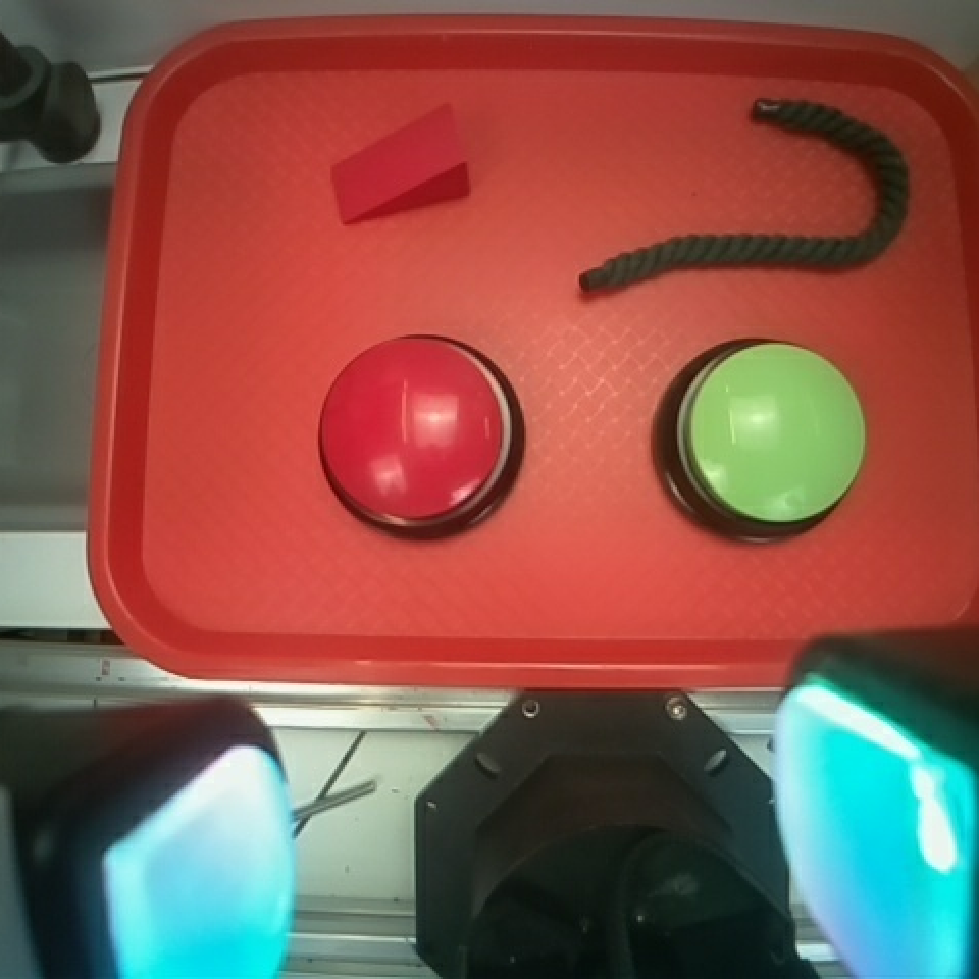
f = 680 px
Operator: Check whether the wedge at <404, 168> measures more than 45 millimeters from side to side. Return a boolean.
Robot: False
Operator: Looking at this photo, what's the depth of the wedge at <404, 168>?
Robot: The camera is 292 millimeters from the wedge at <404, 168>.
